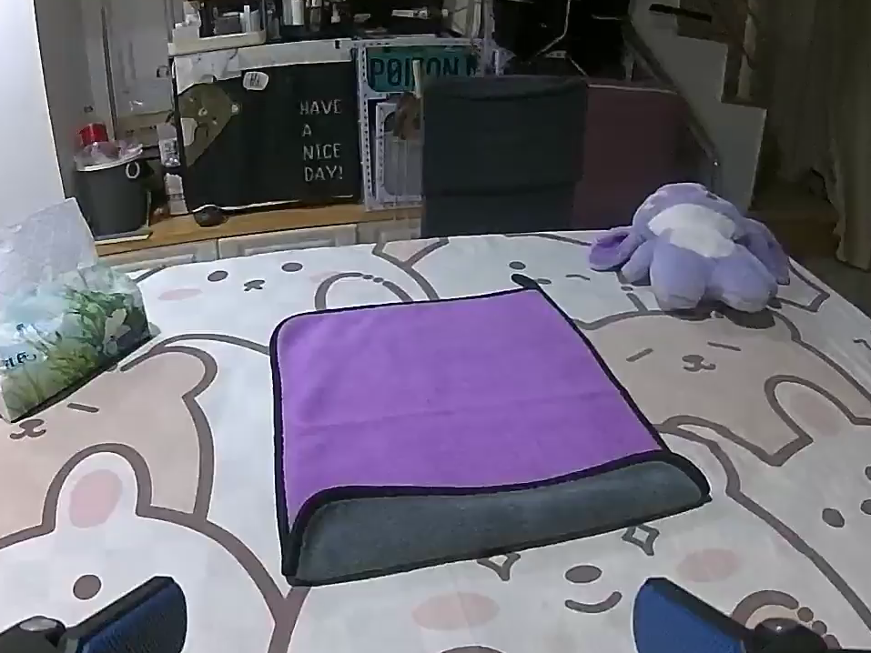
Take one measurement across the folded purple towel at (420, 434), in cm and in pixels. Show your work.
Real size ≈ 30.1 cm
Edges: (274, 454), (636, 405)
Apparent size = √((636 - 274)² + (454 - 405)²) = 365 px
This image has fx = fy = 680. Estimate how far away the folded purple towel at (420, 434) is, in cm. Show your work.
Depth = focal length × real size / apparent size = 680 × 30.1 / 365 = 56.1 cm
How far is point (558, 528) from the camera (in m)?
0.44
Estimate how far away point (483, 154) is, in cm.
137.3
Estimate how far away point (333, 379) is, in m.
0.58
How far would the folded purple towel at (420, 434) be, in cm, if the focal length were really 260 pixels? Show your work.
Depth = focal length × real size / apparent size = 260 × 30.1 / 365 = 21.4 cm
